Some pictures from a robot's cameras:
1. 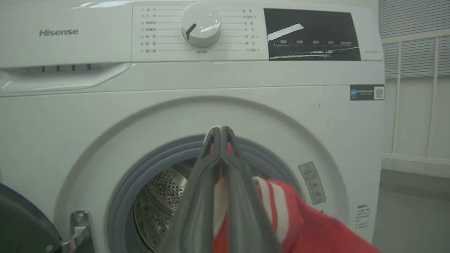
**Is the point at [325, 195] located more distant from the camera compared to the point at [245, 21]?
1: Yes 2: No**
1

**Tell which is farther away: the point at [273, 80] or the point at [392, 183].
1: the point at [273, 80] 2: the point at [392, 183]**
2

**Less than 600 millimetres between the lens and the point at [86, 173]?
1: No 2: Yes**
2

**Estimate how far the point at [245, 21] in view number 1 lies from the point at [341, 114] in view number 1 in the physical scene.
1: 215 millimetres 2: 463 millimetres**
1

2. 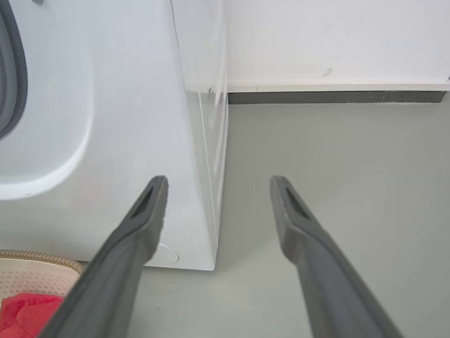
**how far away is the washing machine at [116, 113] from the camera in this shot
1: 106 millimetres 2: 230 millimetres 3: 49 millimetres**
2

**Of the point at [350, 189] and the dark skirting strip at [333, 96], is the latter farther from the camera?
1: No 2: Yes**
2

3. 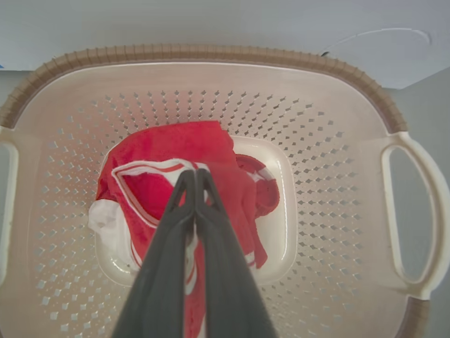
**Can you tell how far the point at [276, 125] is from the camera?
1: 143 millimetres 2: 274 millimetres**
2

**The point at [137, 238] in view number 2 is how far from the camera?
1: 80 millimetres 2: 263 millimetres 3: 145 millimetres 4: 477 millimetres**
1

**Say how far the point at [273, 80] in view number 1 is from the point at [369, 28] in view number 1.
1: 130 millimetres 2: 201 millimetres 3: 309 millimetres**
2

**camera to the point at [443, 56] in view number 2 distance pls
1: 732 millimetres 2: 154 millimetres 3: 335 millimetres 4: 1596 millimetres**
1

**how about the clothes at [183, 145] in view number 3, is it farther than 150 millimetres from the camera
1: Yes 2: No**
1

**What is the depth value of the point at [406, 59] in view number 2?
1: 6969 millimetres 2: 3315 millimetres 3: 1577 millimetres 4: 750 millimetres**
4

